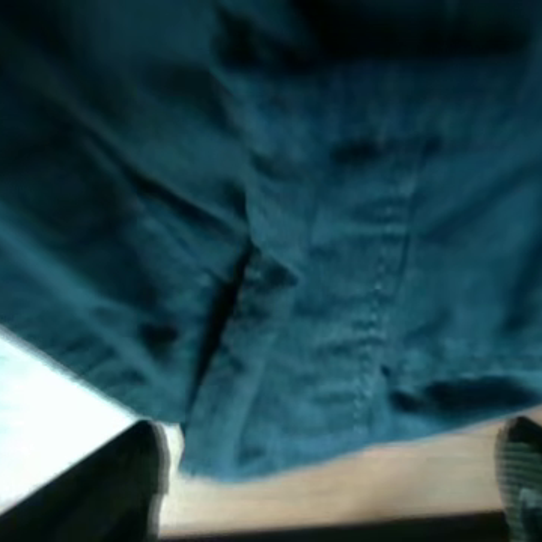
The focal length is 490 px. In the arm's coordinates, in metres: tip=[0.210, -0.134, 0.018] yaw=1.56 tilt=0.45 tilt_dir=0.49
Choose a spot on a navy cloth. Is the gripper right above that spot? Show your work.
Navy cloth: pixel (351, 223)
Spot straight below the gripper: (299, 314)
Error right in the image ≈ 0.013 m
Error up in the image ≈ 0.025 m
Image right, in the arm's axes = (cos(yaw), sin(yaw)) = (cos(1.56), sin(1.56)) = (0.011, 1.000)
Image up, in the arm's axes = (-sin(yaw), cos(yaw)) = (-1.000, 0.011)
Move = error right × image right + error up × image up = 0.013 × (0.011, 1.000) + 0.025 × (-1.000, 0.011) = (-0.025, 0.013) m
Target = tip + move = (0.210, -0.134) + (-0.025, 0.013) = (0.185, -0.121) m
Length of the move = √((-0.025)² + 0.013²) = 0.028 m
Lined up (within 0.02 m)? 0.028 ≥ 0.02, so no
